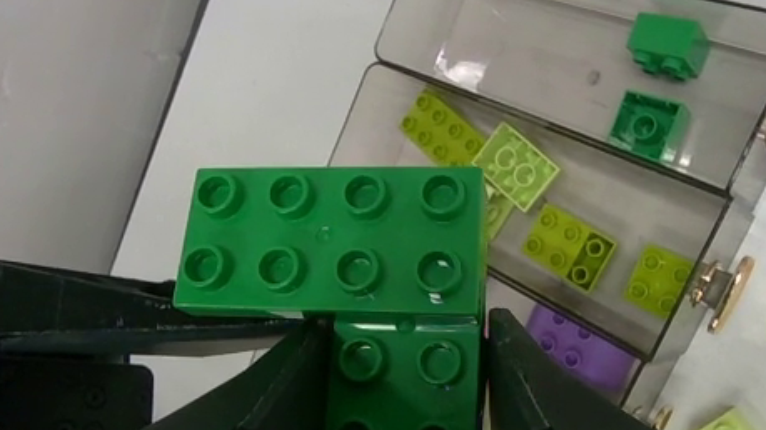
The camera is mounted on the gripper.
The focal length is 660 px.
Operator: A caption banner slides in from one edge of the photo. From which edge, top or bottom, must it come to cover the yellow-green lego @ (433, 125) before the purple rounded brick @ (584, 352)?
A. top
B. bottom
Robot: A.
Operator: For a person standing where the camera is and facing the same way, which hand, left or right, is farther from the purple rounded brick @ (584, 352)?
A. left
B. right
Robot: A.
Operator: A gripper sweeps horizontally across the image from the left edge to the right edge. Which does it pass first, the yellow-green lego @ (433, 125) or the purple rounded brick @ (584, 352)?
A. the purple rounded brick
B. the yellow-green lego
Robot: B.
